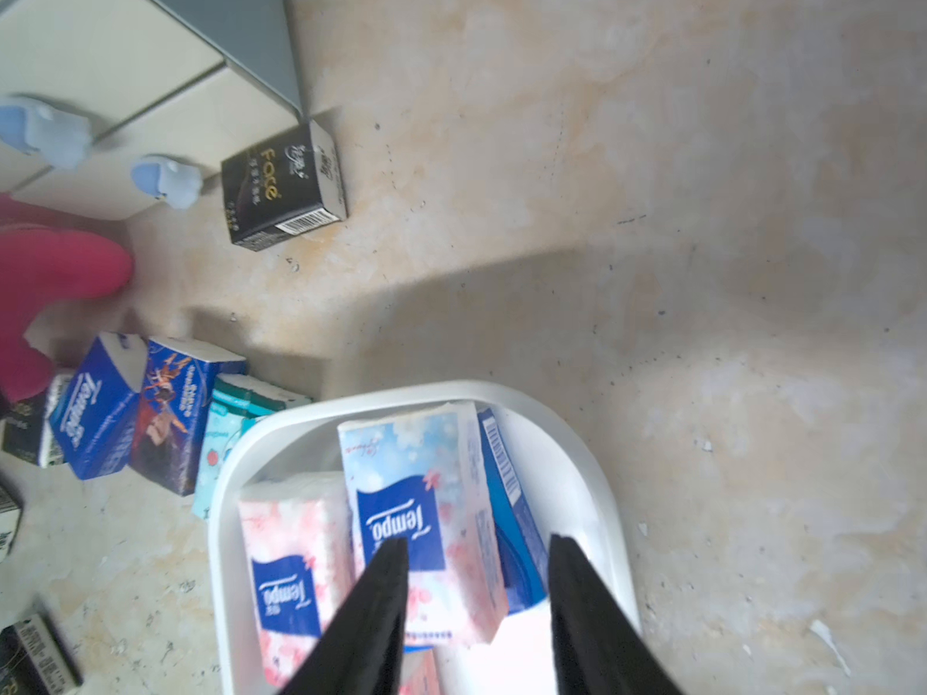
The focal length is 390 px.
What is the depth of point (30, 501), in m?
0.307
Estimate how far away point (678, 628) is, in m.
0.168
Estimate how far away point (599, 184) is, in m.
0.181
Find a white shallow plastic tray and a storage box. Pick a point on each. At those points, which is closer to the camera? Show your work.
White shallow plastic tray: at (290, 444), depth ~ 16.5 cm
Storage box: at (281, 181), depth ~ 20.5 cm
Compare the depths: 16.5 < 20.5
Answer: white shallow plastic tray
